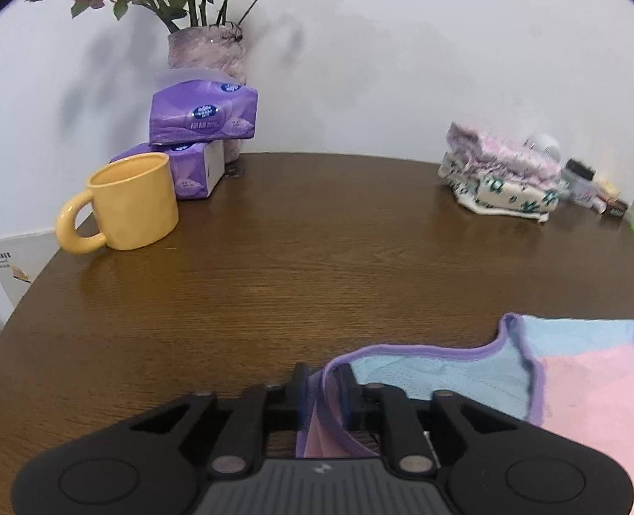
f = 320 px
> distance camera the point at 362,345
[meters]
0.230
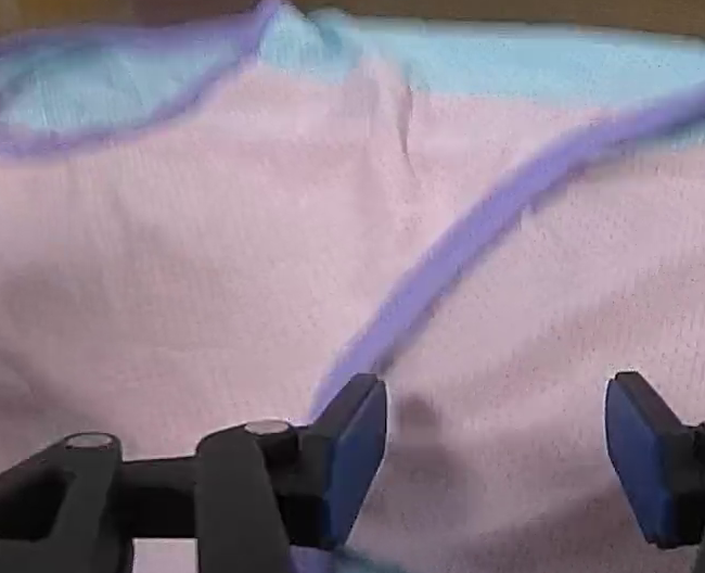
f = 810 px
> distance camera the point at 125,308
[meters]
0.248
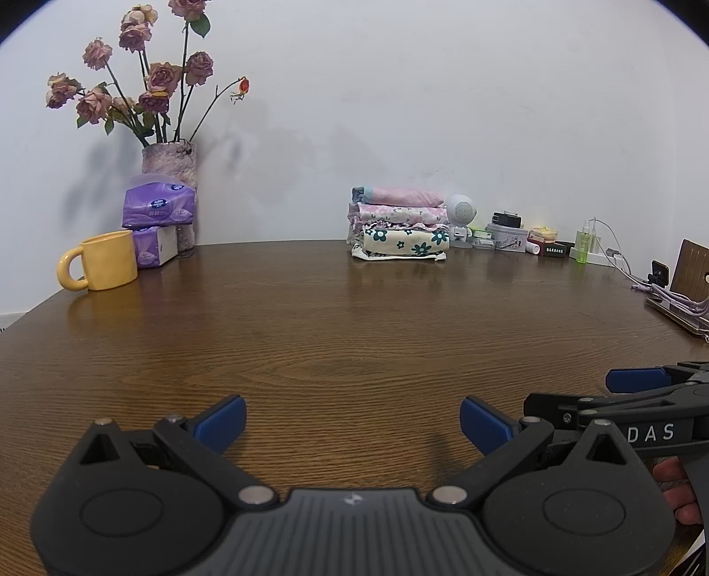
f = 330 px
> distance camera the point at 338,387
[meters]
0.220
